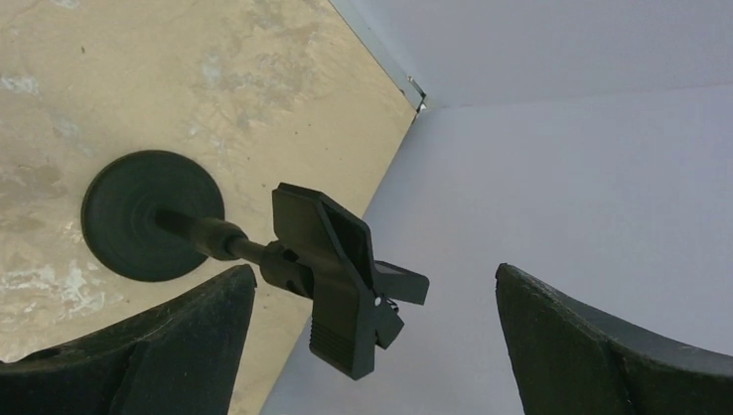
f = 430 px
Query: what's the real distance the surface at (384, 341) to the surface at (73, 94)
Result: 30.0cm.
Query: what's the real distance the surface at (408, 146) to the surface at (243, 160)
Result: 23.9cm.
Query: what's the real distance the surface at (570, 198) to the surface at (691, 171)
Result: 9.6cm.
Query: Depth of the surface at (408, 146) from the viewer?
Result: 57.6cm.
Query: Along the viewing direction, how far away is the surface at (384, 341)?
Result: 17.4cm.
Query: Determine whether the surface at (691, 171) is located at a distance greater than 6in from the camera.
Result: Yes.
